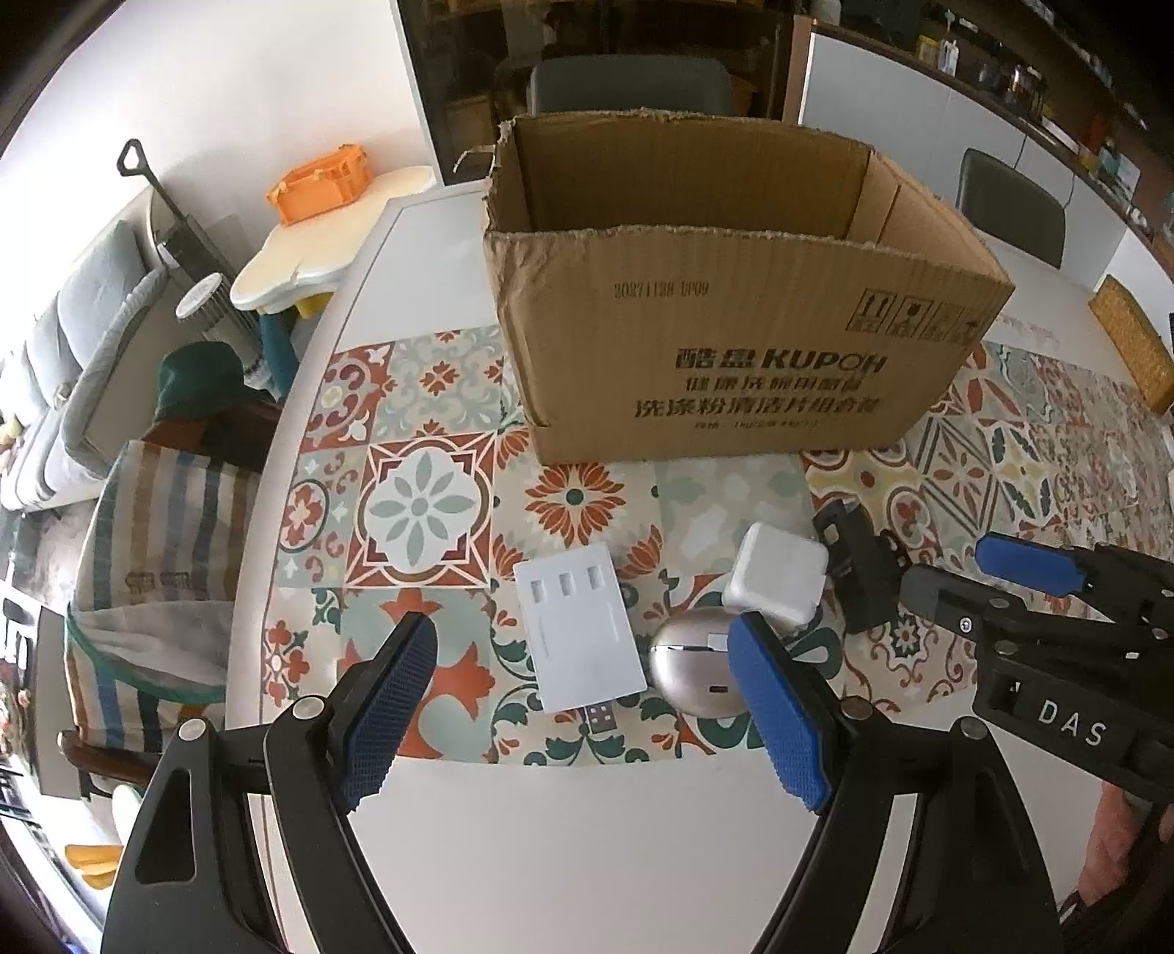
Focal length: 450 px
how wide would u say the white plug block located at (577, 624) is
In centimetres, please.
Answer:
4.7 cm
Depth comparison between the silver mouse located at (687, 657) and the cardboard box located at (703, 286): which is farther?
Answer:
the silver mouse
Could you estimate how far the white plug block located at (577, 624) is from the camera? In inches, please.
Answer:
8.0 in
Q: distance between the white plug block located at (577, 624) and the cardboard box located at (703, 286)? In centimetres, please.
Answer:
15.2 cm
